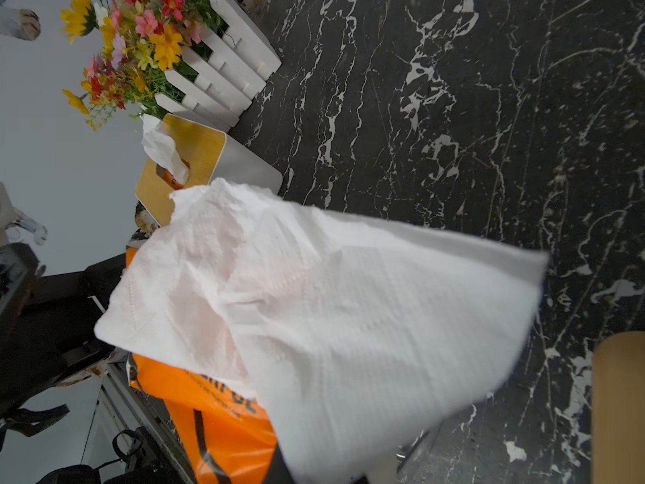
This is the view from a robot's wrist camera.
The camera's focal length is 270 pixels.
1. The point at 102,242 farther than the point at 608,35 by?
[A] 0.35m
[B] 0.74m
A
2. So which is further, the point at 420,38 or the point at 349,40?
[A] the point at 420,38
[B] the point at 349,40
B
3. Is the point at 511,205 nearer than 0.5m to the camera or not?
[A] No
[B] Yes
B
